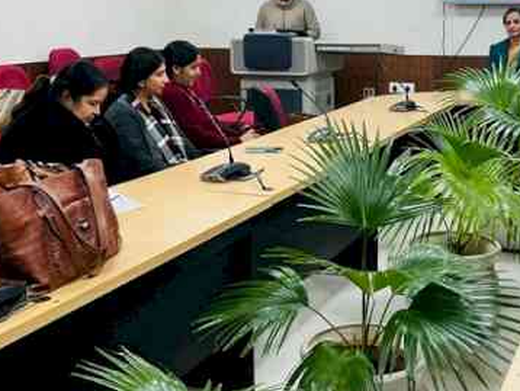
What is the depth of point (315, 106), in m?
3.860
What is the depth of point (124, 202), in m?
2.547
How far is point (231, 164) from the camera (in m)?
2.906
